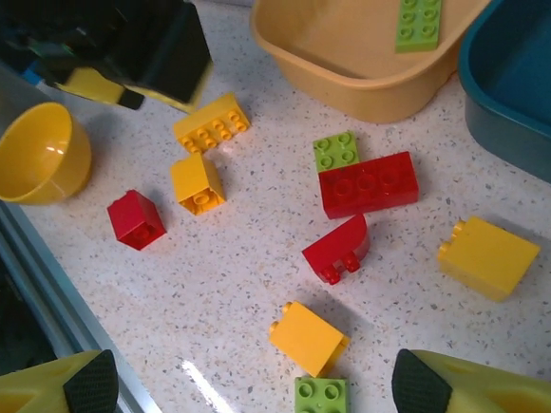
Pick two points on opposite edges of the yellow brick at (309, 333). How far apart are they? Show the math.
Physical size ~ 3.2 cm
Edges: (291, 359), (321, 318)
Size in pixels = sqrt((321 - 291)**2 + (359 - 318)**2) = 51 px
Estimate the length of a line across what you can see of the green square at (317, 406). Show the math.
Physical size ~ 3.4 cm
Edges: (294, 406), (350, 406)
Size in pixels = 350 - 294 = 56 px
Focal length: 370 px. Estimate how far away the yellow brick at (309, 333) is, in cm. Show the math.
Distance from the camera = focal length * physical size / size in pixels = 370 * 3.2 / 51 = 23.2 cm
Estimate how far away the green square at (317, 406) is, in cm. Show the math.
Distance from the camera = focal length * physical size / size in pixels = 370 * 3.4 / 56 = 22.5 cm
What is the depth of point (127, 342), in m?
0.317
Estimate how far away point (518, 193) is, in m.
0.241
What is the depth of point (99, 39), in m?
0.181
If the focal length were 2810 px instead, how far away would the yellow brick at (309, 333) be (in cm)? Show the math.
Distance from the camera = focal length * physical size / size in pixels = 2810 * 3.2 / 51 = 176.3 cm
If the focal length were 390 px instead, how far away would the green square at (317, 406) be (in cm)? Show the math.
Distance from the camera = focal length * physical size / size in pixels = 390 * 3.4 / 56 = 23.7 cm
